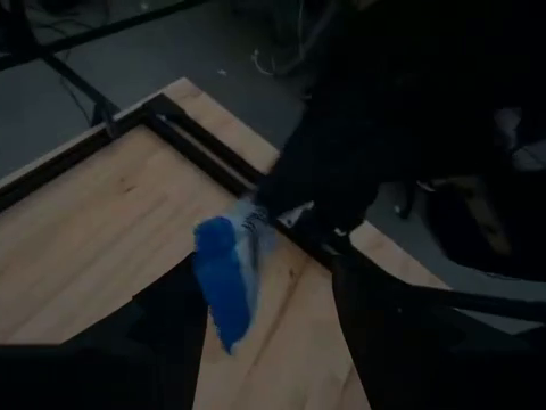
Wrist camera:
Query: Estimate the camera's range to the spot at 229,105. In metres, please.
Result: I'd estimate 2.284 m.
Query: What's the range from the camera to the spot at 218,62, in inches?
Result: Around 99.0 in.
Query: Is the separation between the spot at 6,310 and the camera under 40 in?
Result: Yes
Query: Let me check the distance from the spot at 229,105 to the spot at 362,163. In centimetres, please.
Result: It comes to 225.6 cm.
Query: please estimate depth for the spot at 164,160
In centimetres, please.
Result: 63.4 cm.
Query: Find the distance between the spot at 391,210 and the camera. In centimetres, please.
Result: Close to 252.9 cm.
